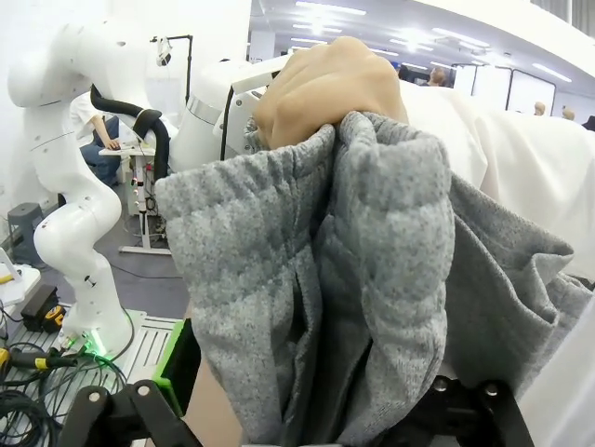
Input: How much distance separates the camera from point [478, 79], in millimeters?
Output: 4772
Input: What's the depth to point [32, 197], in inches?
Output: 91.6
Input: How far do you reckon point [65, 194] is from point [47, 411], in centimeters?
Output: 49.0
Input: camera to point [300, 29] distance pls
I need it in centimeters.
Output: 529.5
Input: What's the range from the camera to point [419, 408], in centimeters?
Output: 8.0
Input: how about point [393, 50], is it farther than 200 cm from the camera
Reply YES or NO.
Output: YES
